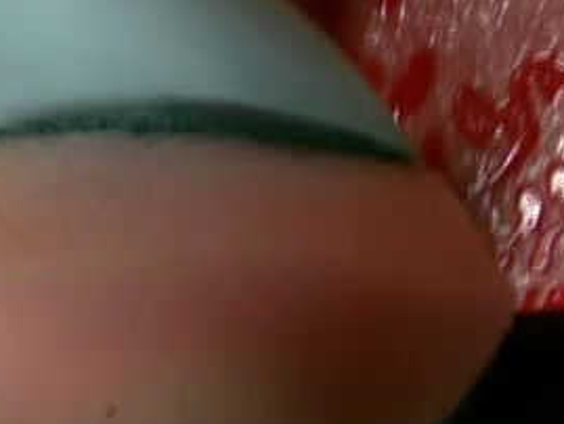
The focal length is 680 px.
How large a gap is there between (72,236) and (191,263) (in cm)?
1.3

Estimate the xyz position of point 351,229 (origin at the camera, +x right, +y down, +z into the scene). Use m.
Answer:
(0.007, 0.002, 0.074)

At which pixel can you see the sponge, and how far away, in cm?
[191,318], 6.9 cm

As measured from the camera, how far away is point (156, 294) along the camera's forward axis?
69 mm

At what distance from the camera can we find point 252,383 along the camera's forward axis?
7.0cm

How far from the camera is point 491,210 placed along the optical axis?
0.398 feet

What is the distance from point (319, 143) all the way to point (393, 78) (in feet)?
0.09

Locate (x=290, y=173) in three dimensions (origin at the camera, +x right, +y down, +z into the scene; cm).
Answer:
(0.1, -0.4, 7.6)

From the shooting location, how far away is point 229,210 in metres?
0.07

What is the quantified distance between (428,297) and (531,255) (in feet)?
0.20

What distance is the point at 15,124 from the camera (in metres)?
0.08

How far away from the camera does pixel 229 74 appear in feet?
0.27

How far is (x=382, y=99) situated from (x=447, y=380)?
1.66 inches

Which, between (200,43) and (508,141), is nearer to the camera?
(200,43)

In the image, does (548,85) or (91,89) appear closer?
(91,89)

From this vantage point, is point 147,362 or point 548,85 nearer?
point 147,362

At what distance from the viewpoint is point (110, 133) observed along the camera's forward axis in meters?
0.08

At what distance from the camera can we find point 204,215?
0.07 metres
